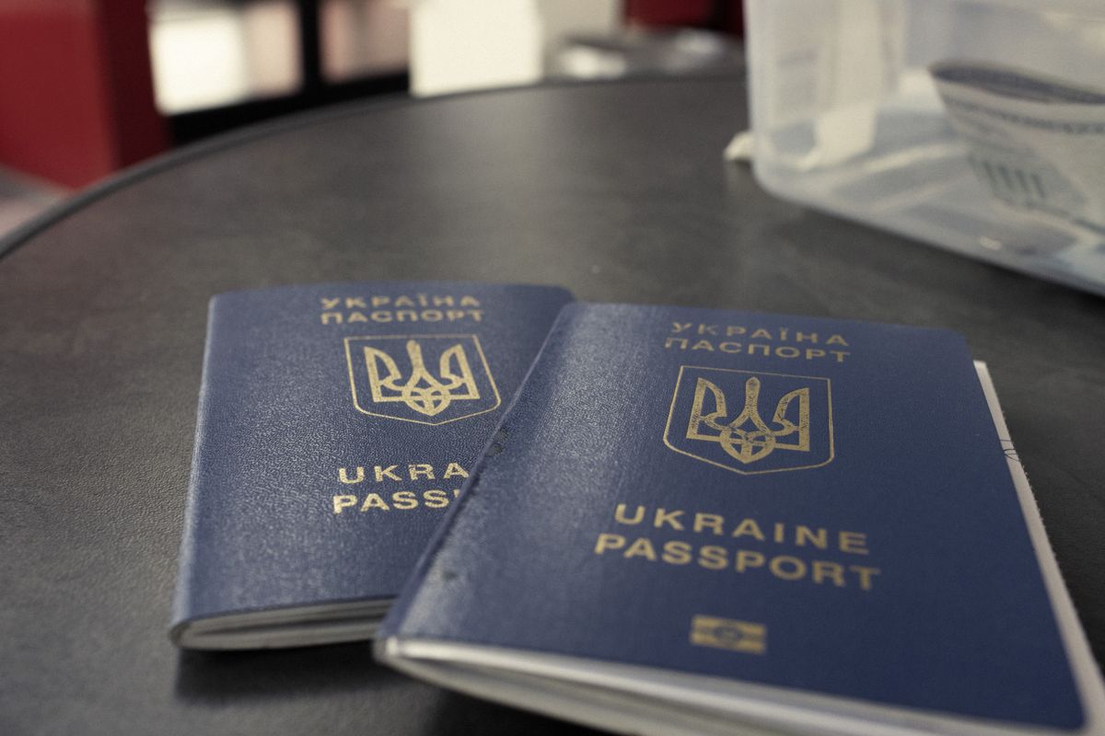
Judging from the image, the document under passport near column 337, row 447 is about 115 mm long.
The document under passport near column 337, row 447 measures 73 mm across.
